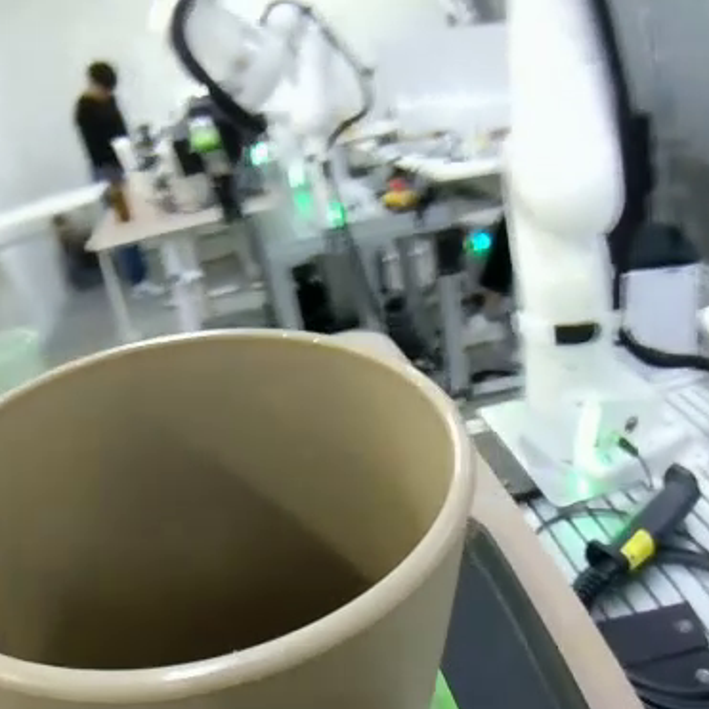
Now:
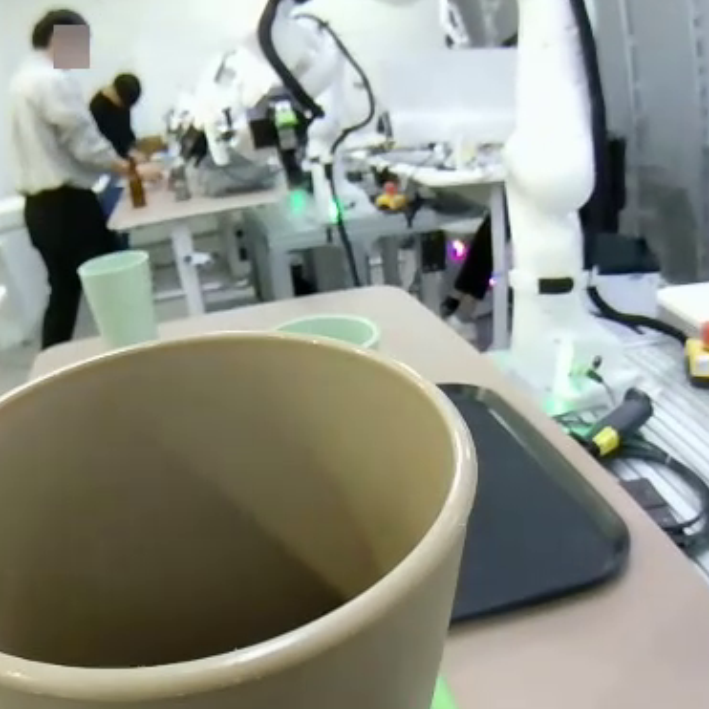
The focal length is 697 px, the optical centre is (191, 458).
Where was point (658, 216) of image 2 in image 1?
[690, 193]
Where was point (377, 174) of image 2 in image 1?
[386, 167]
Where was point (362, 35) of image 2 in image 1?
[368, 16]
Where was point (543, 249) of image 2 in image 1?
[559, 283]
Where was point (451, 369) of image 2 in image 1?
hidden
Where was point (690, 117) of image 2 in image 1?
out of view
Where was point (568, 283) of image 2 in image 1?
[592, 329]
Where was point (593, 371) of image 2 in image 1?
[625, 439]
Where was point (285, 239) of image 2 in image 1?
[284, 249]
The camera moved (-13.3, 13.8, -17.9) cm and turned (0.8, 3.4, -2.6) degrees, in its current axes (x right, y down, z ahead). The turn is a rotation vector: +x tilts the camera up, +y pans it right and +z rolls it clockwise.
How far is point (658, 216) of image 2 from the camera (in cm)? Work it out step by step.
Same point in image 1: (690, 193)
Lens distortion: too large to triangulate
Depth ≈ 328.8 cm
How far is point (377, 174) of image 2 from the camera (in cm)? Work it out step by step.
Same point in image 1: (386, 167)
Lens distortion: too large to triangulate
Depth ≈ 266.8 cm
